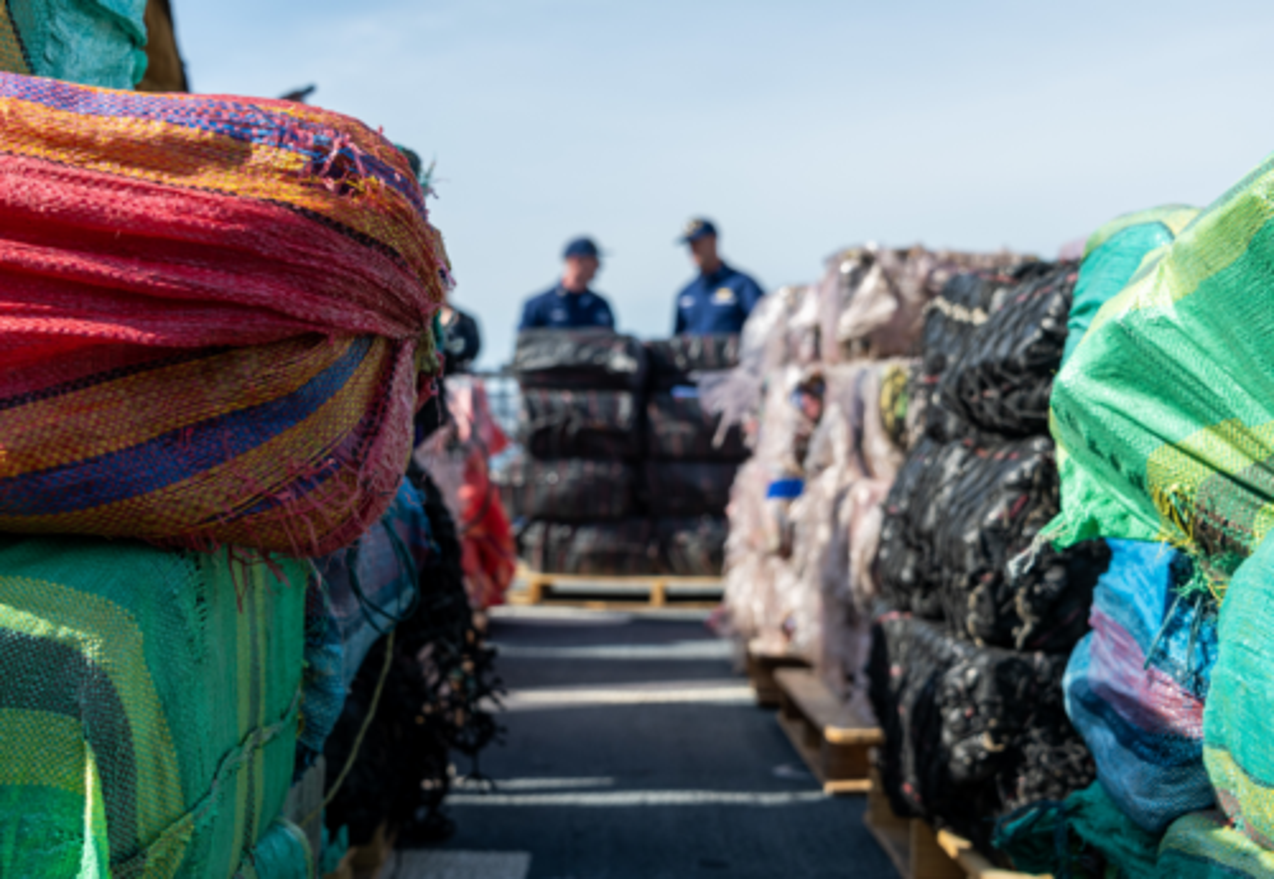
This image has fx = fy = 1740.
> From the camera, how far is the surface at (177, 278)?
7.5 feet.
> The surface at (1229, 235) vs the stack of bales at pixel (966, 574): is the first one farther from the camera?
No.
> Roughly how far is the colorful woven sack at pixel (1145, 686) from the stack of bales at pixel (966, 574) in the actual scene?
2.2 feet.
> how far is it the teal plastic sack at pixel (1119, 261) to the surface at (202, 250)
5.5 feet.
